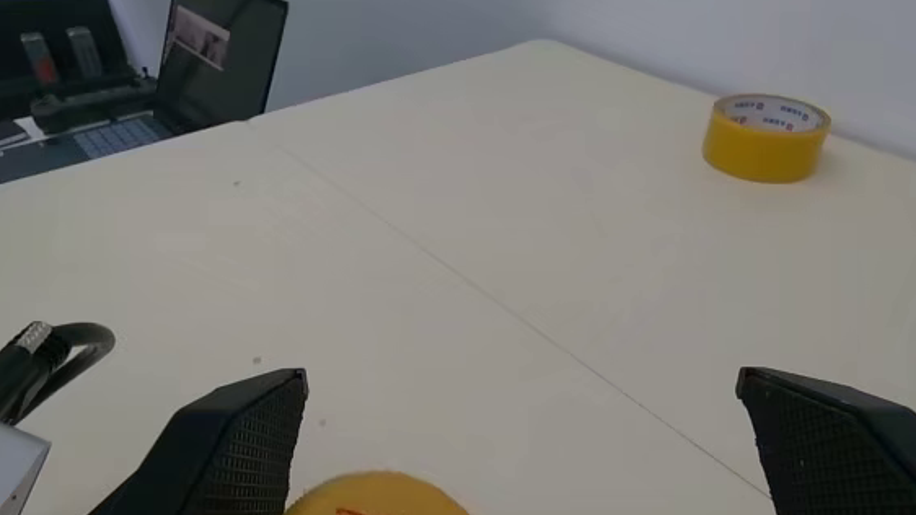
Measure the width of the yellow tape roll at (765, 139) from the image.
Answer: 8.2 centimetres
What's the depth to the yellow tape roll at (765, 139)?
Answer: 46.6 centimetres
